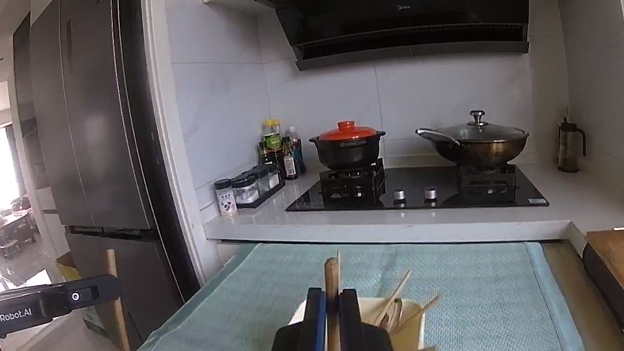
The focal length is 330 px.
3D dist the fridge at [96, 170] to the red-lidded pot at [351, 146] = 942 millimeters
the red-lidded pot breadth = 205 millimeters
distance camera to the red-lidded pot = 1012 millimeters
